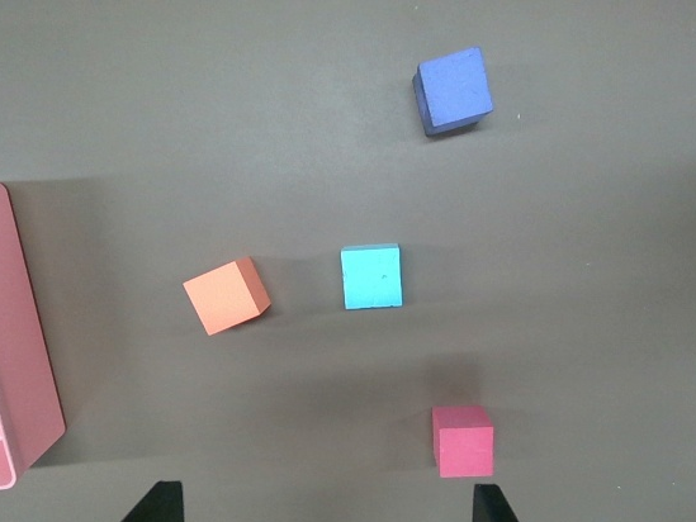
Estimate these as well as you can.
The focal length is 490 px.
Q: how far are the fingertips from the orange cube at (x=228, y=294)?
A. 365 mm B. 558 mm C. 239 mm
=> A.
